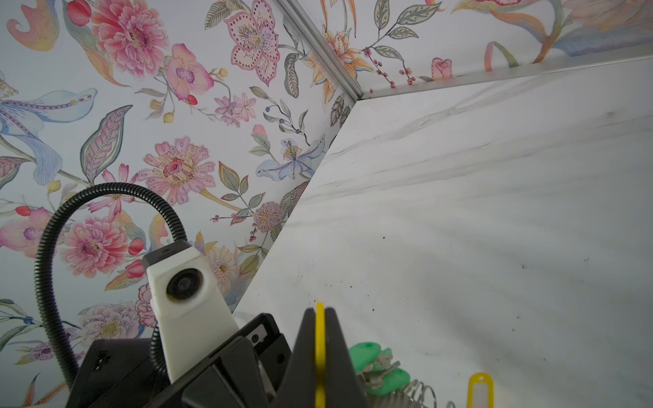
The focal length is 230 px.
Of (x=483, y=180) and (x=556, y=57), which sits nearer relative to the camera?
(x=483, y=180)

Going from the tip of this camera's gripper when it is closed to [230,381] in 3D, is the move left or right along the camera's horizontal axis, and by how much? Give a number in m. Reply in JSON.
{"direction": "left", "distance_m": 0.054}

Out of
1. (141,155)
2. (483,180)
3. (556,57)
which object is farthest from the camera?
(141,155)

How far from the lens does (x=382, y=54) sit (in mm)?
559

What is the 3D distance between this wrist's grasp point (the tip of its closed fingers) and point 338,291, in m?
0.345

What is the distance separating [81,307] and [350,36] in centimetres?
84.0

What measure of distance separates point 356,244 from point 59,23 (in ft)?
2.093

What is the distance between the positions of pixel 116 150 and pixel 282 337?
510 mm

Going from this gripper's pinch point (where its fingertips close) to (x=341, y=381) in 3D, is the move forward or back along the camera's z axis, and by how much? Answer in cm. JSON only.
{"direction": "back", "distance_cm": 3.5}

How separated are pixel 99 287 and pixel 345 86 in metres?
0.781

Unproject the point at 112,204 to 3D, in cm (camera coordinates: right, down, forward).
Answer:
(-43.3, 2.3, 48.0)

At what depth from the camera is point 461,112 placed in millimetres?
418

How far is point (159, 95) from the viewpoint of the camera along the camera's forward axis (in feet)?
1.592

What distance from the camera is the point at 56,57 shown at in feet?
1.305

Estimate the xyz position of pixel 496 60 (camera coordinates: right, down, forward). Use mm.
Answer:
(329, -229, 419)

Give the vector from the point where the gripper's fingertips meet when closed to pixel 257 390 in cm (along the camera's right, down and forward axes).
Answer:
(-3.3, 5.5, 3.5)

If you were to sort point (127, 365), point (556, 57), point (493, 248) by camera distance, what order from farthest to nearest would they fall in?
point (556, 57) > point (493, 248) > point (127, 365)

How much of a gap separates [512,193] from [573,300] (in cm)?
12.5

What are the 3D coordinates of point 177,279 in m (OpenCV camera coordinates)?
(-0.091, 0.053, 0.148)

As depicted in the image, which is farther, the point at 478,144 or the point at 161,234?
the point at 161,234

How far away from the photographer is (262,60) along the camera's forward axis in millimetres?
580

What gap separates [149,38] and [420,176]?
0.589m

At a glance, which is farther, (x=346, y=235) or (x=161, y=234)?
(x=161, y=234)

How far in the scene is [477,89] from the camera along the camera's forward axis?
1.375 feet

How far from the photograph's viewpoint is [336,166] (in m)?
0.608

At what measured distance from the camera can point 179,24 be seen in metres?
0.479

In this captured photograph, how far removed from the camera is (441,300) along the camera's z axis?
0.300m
